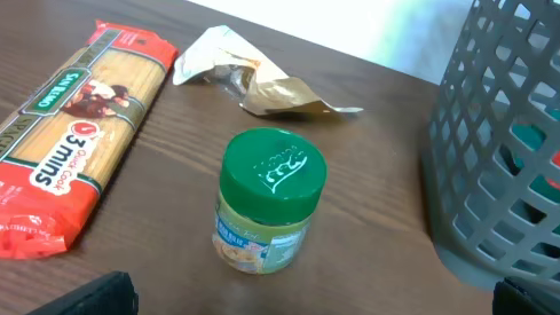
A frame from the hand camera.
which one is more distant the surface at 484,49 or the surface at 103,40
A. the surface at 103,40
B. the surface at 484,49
A
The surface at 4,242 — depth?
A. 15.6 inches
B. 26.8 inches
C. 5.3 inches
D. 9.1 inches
D
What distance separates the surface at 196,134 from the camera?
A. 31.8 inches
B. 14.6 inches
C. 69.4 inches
B
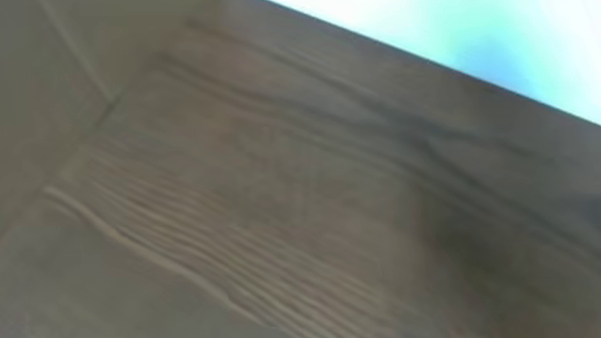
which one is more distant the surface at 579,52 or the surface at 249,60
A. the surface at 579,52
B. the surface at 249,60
B
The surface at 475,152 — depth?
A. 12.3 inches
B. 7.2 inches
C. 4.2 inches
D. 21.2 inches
D
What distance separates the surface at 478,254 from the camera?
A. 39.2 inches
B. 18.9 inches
B
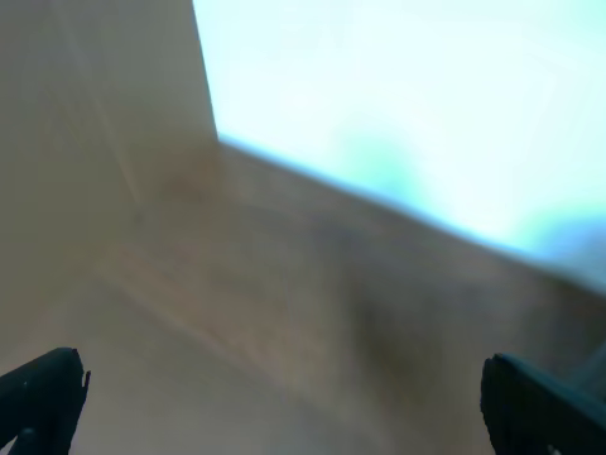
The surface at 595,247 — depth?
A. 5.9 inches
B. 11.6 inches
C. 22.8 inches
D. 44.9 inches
C
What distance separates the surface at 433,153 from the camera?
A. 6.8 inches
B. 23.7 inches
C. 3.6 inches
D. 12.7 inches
B
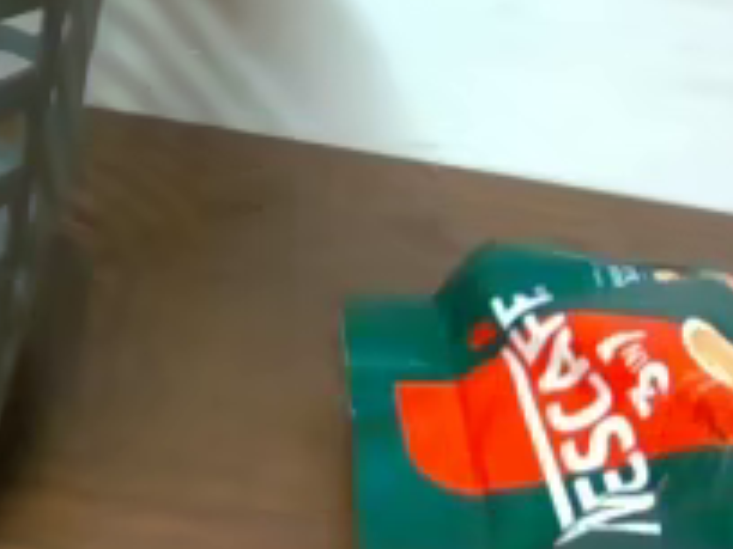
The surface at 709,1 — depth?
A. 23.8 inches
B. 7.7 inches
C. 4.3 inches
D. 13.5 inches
A
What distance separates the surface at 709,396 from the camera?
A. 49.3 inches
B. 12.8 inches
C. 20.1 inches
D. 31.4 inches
B
